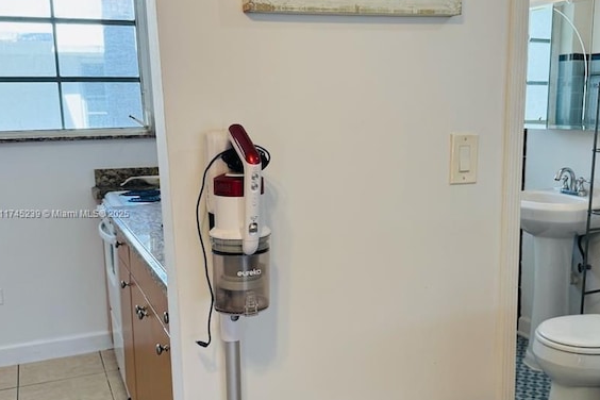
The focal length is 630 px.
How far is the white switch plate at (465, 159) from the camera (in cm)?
158.8
